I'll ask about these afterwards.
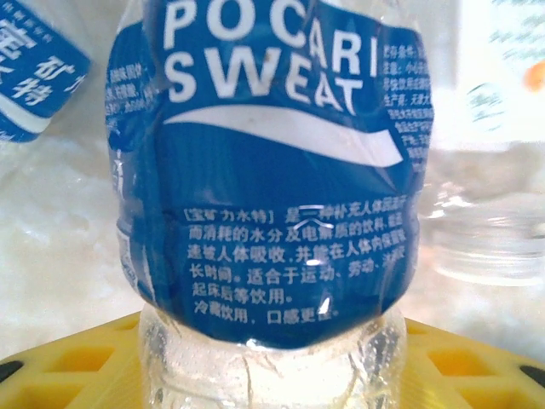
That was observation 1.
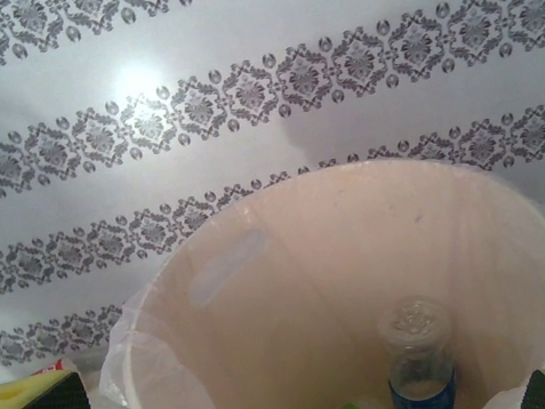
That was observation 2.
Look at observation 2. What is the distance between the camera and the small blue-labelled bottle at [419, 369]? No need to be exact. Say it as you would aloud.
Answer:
three hundred eighty-five millimetres
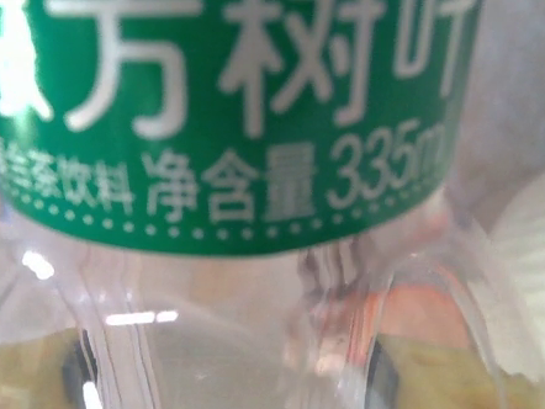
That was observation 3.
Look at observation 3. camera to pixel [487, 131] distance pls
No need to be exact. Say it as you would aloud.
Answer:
three hundred seventy millimetres
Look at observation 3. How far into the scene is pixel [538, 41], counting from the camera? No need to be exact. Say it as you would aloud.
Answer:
three hundred ninety-nine millimetres
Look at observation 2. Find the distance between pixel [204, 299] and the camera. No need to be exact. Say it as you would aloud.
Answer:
three hundred sixty-one millimetres
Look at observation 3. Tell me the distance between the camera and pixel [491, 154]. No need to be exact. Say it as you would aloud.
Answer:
three hundred sixty-six millimetres
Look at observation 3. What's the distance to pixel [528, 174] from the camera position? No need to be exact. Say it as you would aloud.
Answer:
three hundred seventy millimetres
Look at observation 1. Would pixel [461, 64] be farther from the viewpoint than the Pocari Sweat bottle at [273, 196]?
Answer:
yep
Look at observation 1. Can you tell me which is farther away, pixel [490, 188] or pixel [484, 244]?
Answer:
pixel [490, 188]
